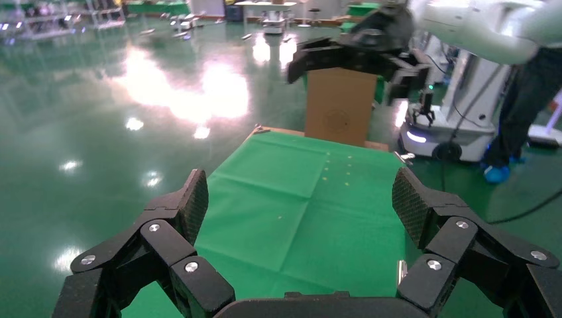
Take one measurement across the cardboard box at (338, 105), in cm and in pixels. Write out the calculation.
Physical size ≈ 41.5 cm
Edges: (306, 100), (371, 110)
Size in pixels = √((371 - 306)² + (110 - 100)²) = 66 px
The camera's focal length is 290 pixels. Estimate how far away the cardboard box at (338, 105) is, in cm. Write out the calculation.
Distance = focal length · physical size / size in pixels = 290 · 41.5 / 66 = 182.3 cm
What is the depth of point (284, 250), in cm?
69.2
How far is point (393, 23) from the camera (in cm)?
37.0
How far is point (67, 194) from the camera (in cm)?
200.3
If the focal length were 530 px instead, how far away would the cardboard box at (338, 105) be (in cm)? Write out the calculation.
Distance = focal length · physical size / size in pixels = 530 · 41.5 / 66 = 333.3 cm
